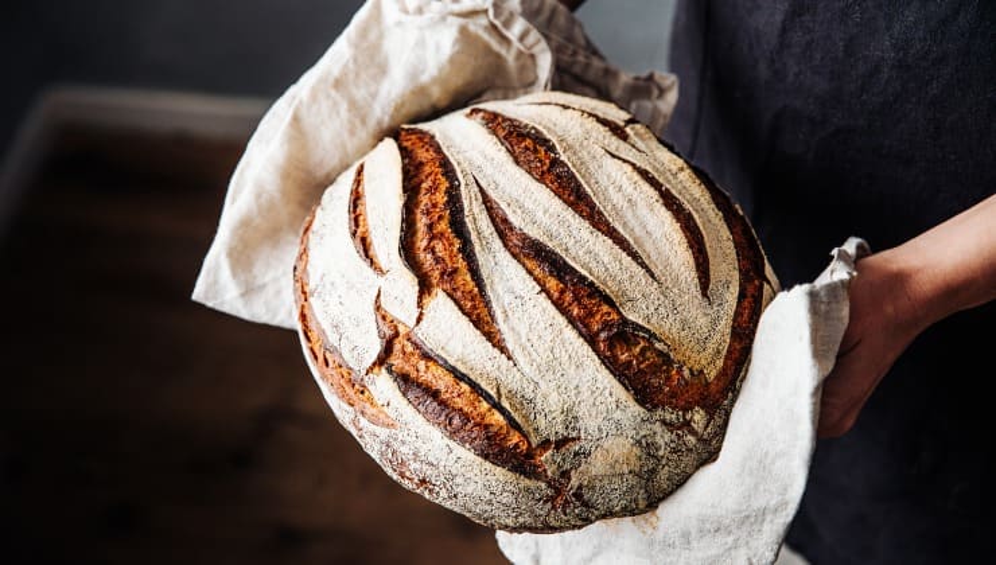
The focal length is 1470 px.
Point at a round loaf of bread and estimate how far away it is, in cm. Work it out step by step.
Pixel: (529, 311)
Edge pixels: (299, 258), (747, 359)
Apparent size = √((747 − 299)² + (359 − 258)²) = 459 px
Actual size ≈ 25.5 cm
Depth = focal length × actual size ÷ apparent size = 1470 × 25.5 ÷ 459 = 81.7 cm
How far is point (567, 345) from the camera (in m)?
0.799
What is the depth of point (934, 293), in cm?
82.4
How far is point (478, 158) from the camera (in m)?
0.848
